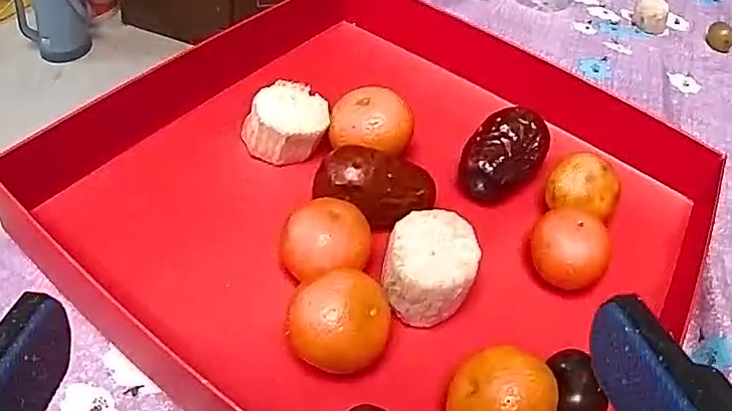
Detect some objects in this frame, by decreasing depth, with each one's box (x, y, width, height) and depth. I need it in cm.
- brown dried date: [458, 107, 92, 96], 25.9 cm
- white corn cob piece: [241, 80, 89, 85], 25.7 cm
- brown dried date: [312, 146, 124, 83], 23.5 cm
- white corn cob piece: [381, 210, 100, 118], 20.0 cm

